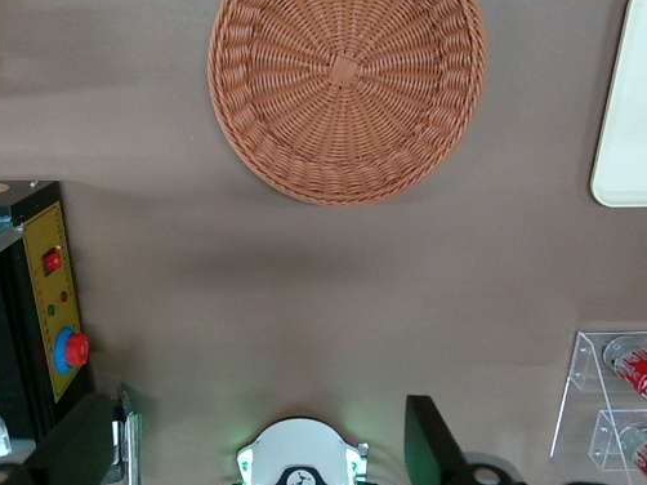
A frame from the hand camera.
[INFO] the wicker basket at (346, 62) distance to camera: 57 centimetres
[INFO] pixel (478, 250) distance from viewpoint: 68 centimetres
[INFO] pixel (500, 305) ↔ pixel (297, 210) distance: 31 centimetres
